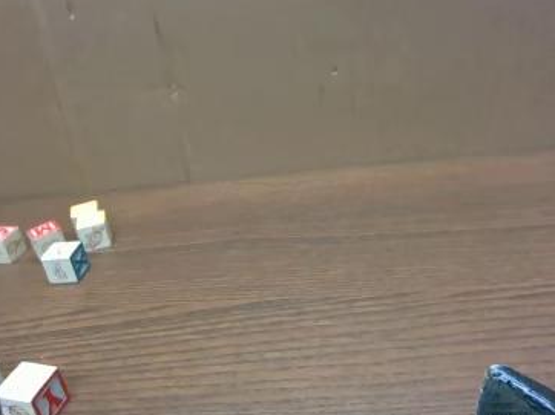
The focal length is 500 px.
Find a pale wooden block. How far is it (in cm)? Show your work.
Position in the image: (63, 259)
Endpoints: (43, 264), (88, 260)
Apparent size = √((88 − 43)² + (264 − 260)²) = 45 px
Physical size ≈ 4.1 cm
Depth = focal length × physical size ÷ apparent size = 500 × 4.1 ÷ 45 = 45.6 cm
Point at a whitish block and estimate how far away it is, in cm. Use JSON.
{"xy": [32, 392], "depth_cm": 31.6}
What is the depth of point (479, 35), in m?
0.527
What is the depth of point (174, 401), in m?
0.329
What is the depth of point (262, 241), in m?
0.494
